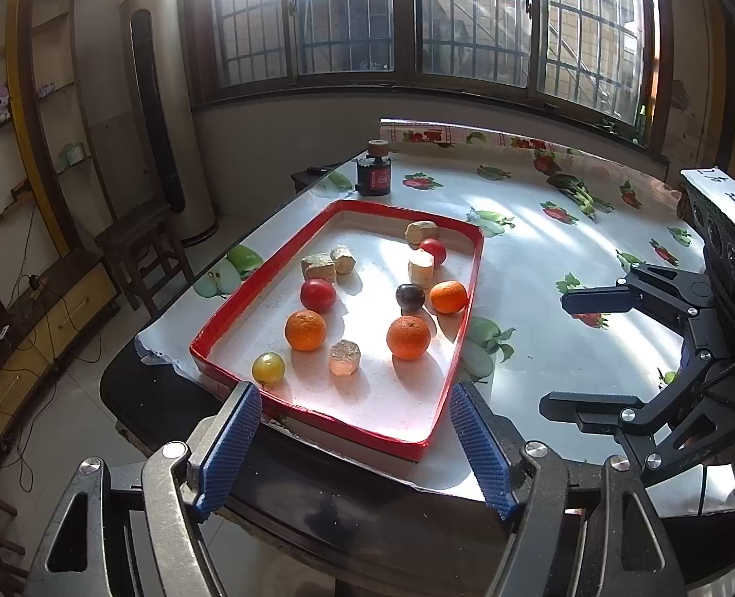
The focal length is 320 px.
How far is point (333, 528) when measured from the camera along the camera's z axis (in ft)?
0.517

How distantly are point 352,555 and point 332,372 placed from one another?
0.477 ft

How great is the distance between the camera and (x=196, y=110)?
5.318 feet

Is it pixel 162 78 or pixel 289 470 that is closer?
pixel 289 470

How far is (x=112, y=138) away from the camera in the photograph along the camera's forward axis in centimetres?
122.2

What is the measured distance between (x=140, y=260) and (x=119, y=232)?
684 mm

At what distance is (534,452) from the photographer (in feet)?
0.236

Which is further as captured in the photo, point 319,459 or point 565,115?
point 565,115

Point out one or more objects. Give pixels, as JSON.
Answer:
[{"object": "red tray", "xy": [461, 319]}]

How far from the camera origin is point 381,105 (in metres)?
1.358

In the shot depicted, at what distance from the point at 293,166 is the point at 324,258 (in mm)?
1639

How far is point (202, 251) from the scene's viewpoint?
5.916ft

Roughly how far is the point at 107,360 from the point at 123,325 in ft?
0.762

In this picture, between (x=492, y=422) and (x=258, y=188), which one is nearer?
(x=492, y=422)

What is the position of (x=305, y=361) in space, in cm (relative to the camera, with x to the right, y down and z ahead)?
(-5.2, 5.3, 26.0)

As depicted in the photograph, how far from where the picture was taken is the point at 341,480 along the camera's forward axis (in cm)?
18.2

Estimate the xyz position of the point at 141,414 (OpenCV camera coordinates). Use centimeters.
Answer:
(-19.4, 10.0, 20.8)

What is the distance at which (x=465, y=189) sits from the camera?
55.0 cm
